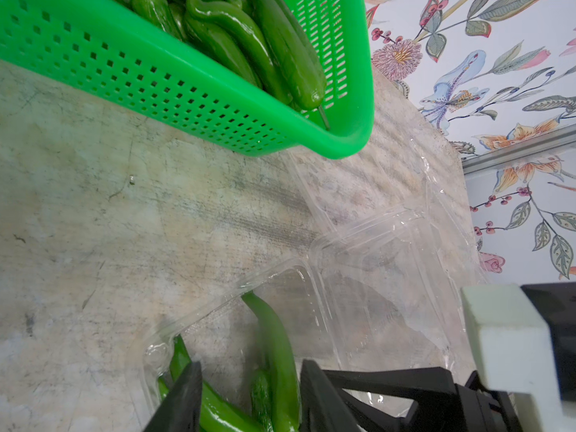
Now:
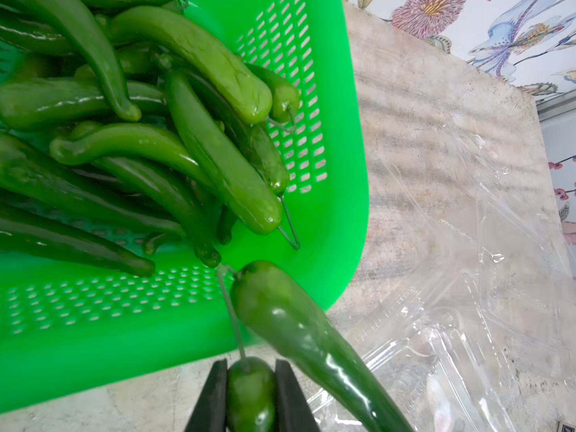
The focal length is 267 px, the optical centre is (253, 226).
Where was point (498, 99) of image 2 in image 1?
[437, 144]
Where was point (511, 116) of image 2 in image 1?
[446, 159]
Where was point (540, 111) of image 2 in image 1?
[464, 167]
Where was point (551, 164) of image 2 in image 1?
[470, 207]
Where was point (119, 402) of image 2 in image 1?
[168, 231]
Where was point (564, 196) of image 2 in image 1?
[479, 232]
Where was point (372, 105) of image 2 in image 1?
hidden
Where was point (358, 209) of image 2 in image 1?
[368, 110]
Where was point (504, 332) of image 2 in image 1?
[439, 310]
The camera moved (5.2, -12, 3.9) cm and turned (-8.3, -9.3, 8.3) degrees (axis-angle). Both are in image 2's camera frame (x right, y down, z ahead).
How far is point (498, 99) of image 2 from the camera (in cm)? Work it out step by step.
Match in image 1: (437, 144)
Lens distortion: small, but non-square pixels can throw off triangulation
Depth ≈ 47.0 cm
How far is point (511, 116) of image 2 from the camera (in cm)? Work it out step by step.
Match in image 1: (446, 159)
Lens distortion: small, but non-square pixels can throw off triangulation
Depth ≈ 48.7 cm
